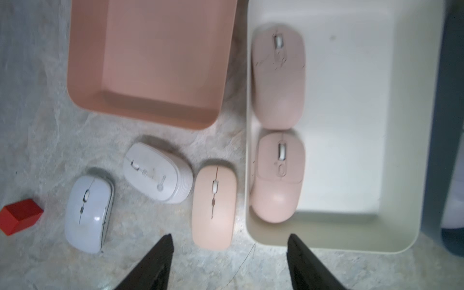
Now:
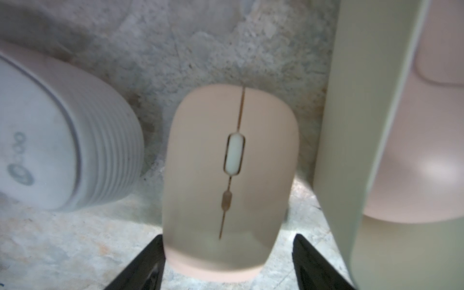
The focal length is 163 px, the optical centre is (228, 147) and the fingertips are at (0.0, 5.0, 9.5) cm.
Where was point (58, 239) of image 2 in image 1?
[142, 224]
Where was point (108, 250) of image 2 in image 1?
[163, 232]
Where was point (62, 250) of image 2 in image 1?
[141, 231]
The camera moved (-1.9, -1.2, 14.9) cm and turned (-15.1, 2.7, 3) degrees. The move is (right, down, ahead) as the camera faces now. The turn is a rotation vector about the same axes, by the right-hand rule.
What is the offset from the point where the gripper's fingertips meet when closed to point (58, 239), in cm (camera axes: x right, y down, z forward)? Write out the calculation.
In image 1: (142, 224)
Lens distortion: small
Without the rotation = (142, 224) rotated by (15.1, -2.7, -3) degrees = (143, 182)
Parallax in x = 143 - 58 = 85 px
Pixels from centre = 143 - 228 = -85 px
Depth = (focal length * move right - pixels from centre * move ahead) / parallax = (163 * (-1.9) - (-85) * 14.9) / 85 = (-309.7 - (-1266.5)) / 85 = 956.8 / 85 = 11.3 cm
Right of the camera: about -11.9 cm
Down from the camera: about 6.0 cm
Offset = (right, down, depth) - fingertips = (-11.9, 6.0, 11.3) - (0.0, 5.0, 9.5) = (-11.9, 1.0, 1.8) cm
Between the fingers? no
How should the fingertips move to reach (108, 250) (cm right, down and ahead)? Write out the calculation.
In image 1: (163, 232)
Lens distortion: small
Without the rotation = (163, 232) rotated by (15.1, -2.7, -3) degrees = (164, 187)
Parallax in y = 187 - 250 = -63 px
Pixels from centre = 187 - 147 = 40 px
Depth = (focal length * move down - pixels from centre * move ahead) / parallax = (163 * (-1.2) - 40 * 14.9) / (-63) = (-195.6 - 596) / (-63) = -791.6 / (-63) = 12.6 cm
Right of the camera: about -9.4 cm
Down from the camera: about 7.5 cm
Offset = (right, down, depth) - fingertips = (-9.4, 7.5, 12.6) - (0.0, 5.0, 9.5) = (-9.4, 2.5, 3.1) cm
Between the fingers? no
